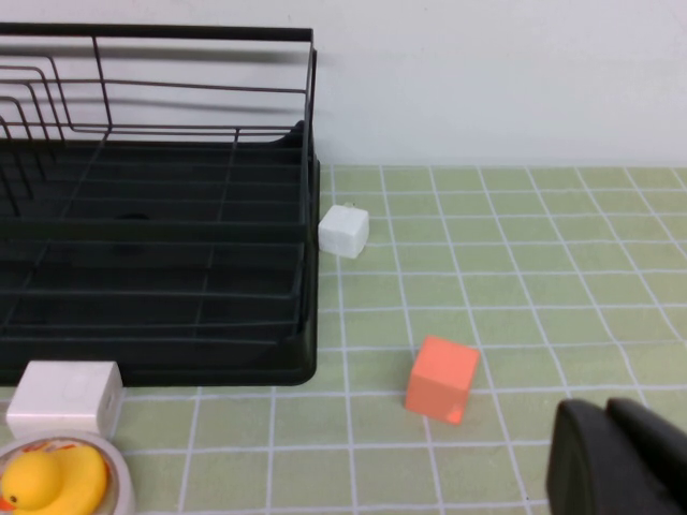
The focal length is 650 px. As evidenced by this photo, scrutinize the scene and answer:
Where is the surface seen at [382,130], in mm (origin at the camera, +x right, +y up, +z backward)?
(41, 141, -649)

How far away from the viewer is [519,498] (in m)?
0.371

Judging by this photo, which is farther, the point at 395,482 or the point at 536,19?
the point at 536,19

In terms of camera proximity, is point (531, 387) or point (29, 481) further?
point (531, 387)

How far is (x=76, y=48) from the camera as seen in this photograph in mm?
589

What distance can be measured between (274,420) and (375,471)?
0.071 metres

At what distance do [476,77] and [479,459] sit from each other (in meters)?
0.373

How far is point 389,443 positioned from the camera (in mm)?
397

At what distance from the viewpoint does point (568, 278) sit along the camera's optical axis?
53.0cm

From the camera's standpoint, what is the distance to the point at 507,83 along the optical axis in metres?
0.620

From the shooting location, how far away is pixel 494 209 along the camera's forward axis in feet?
1.968

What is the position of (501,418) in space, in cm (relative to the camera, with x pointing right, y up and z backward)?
(10.2, -9.4, -41.5)

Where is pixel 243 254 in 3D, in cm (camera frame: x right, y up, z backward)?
(-7.4, 1.3, -49.0)

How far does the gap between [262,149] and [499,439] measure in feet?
1.100

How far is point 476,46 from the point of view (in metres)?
0.595

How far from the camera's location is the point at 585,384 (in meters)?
0.441

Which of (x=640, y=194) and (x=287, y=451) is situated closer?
(x=287, y=451)

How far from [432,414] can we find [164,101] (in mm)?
401

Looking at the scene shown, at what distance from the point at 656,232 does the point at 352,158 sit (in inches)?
11.55

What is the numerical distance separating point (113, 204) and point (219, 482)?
0.259 metres

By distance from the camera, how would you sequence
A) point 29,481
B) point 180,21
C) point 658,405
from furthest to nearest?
point 180,21
point 658,405
point 29,481

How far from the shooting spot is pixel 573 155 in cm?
67.2

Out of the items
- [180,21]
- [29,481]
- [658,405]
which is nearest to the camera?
[29,481]
